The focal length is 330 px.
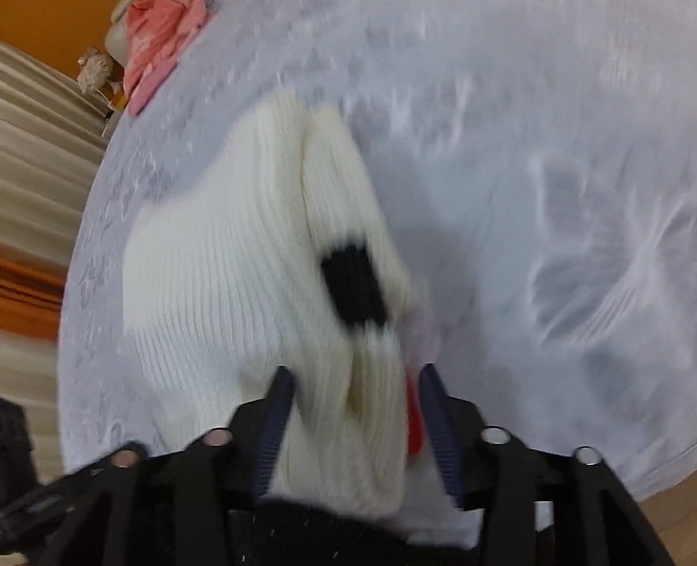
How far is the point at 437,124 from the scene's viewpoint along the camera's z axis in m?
0.205

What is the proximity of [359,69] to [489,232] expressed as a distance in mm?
218

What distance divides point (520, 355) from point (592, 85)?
7.83 inches

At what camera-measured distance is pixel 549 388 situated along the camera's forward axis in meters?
0.129

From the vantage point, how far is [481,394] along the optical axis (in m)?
0.145

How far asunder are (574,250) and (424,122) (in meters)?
0.138

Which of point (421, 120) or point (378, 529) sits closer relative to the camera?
point (378, 529)

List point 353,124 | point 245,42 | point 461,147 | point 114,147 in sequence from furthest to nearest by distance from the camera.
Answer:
point 114,147 > point 245,42 > point 353,124 > point 461,147

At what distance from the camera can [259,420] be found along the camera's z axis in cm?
8.6

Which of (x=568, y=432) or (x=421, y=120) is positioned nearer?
(x=568, y=432)

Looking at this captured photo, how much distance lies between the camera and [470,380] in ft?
0.492

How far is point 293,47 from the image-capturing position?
0.365 meters

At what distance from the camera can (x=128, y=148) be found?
69.4 cm

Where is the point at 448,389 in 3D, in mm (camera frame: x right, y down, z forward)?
(51, 54, 154)

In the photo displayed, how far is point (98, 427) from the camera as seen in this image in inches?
14.32

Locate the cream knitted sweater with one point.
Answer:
(248, 277)

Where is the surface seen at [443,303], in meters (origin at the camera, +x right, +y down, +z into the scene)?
(0.051, 0.011, 0.169)

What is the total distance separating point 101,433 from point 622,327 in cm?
60.5
